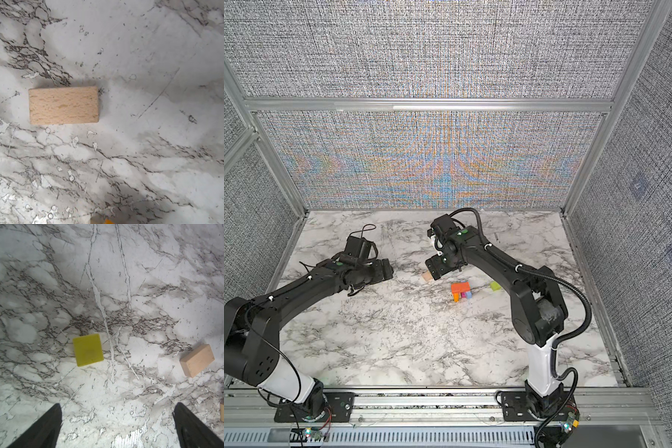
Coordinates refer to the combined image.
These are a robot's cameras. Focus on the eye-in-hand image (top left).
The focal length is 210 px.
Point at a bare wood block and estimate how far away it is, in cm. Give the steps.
Position in the image: (63, 105)
Endpoints: (29, 107), (99, 104)
Span in pixels = √((99 - 29)² + (107 - 104)²) = 70 px
Physical span ≈ 5.9 cm
Distance from the camera = focal length × physical span / span in pixels = 210 × 5.9 / 70 = 17.7 cm
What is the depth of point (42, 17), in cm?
18.7
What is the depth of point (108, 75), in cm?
18.9
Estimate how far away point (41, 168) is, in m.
0.198
